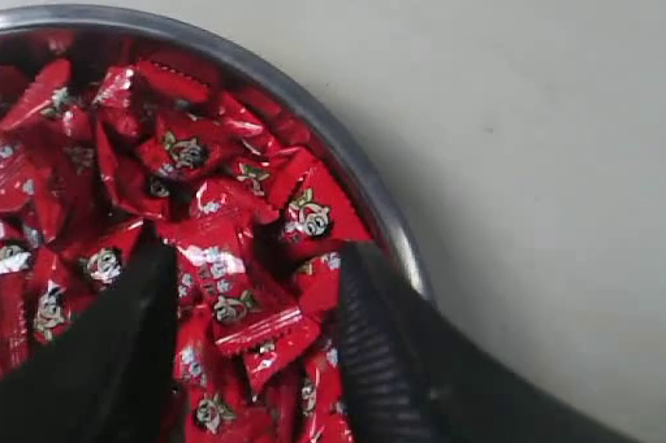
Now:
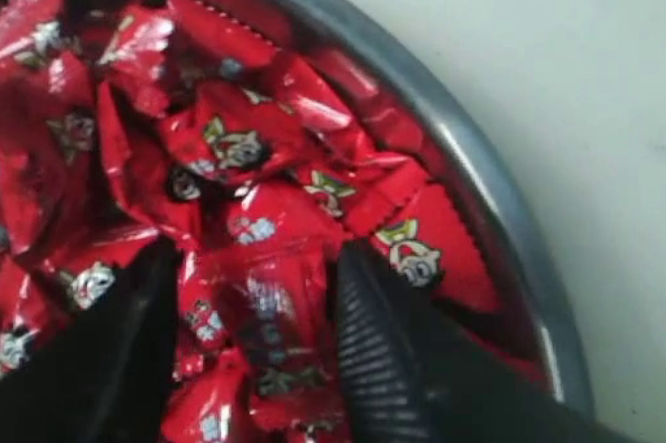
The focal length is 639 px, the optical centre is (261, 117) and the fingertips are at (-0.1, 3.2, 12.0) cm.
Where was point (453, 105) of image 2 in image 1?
[320, 107]
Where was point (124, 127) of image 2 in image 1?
[113, 150]
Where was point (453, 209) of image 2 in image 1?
[331, 177]
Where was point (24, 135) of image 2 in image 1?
[48, 157]
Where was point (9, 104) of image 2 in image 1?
[39, 141]
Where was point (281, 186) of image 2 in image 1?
[221, 178]
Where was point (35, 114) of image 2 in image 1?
[56, 145]
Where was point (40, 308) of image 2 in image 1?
[65, 275]
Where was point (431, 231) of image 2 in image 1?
[320, 194]
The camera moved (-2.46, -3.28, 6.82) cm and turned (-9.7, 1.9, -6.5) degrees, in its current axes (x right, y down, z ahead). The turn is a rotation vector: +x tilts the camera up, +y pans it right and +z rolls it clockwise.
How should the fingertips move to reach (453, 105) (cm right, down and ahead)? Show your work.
In image 1: (320, 107)
Lens distortion: small
Corrected for the turn = (320, 107) rotated by (9.7, -1.9, 6.5) degrees = (306, 4)
Disparity in x = 306 - 453 = -147 px
Pixels from centre = 306 - 261 = 45 px
Depth = (focal length * move right - pixels from centre * move ahead) / disparity = (639 * (-2.46) - 45 * 6.82) / (-147) = (-1571.94 - 306.9) / (-147) = -1878.84 / (-147) = 12.8 cm
Right of the camera = (x - centre x) * depth / focal length = (453 - 261) * 12.8 / 639 = 3.8 cm
Down from the camera = (y - centre y) * depth / focal length = (105 - 117) * 12.8 / 639 = -0.2 cm
From the fingertips = (right, down, depth) - fingertips = (3.8, -0.2, 12.8) - (-0.1, 3.2, 12.0) = (3.9, -3.4, 0.8) cm
Would closing now pinch that exact spot? no
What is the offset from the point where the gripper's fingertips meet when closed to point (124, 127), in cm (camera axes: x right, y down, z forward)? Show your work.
In image 1: (113, 150)
Lens distortion: small
Corrected for the turn = (113, 150) rotated by (9.7, -1.9, 6.5) degrees = (93, 23)
Disparity in y = 23 - 127 = -104 px
Pixels from centre = 23 - 117 = -94 px
Depth = (focal length * move down - pixels from centre * move ahead) / disparity = (639 * (-3.28) - (-94) * 6.82) / (-104) = (-2095.92 - (-641.08)) / (-104) = -1454.84 / (-104) = 14.0 cm
Right of the camera = (x - centre x) * depth / focal length = (124 - 261) * 14.0 / 639 = -3.0 cm
Down from the camera = (y - centre y) * depth / focal length = (127 - 117) * 14.0 / 639 = 0.2 cm
From the fingertips = (right, down, depth) - fingertips = (-3.0, 0.2, 14.0) - (-0.1, 3.2, 12.0) = (-2.9, -3.0, 2.0) cm
Would closing now pinch that exact spot? no
